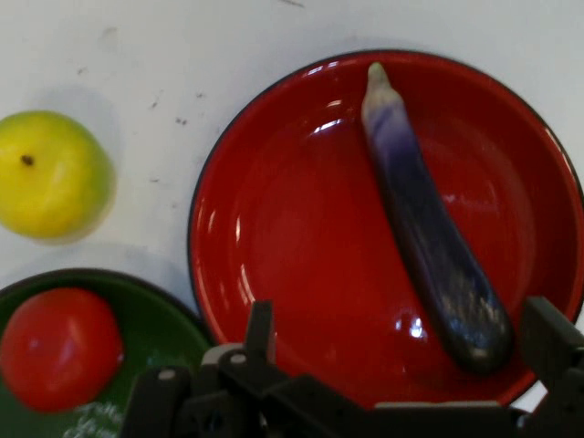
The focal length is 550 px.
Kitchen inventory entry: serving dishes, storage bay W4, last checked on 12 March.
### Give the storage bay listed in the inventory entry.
W4

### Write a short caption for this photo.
Eggplant on a red dish

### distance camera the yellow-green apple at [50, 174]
342 millimetres.

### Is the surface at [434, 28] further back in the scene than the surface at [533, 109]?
Yep.

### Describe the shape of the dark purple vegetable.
long, slender and slightly curved

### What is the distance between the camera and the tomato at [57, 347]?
320 millimetres.

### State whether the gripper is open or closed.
The gripper is open.

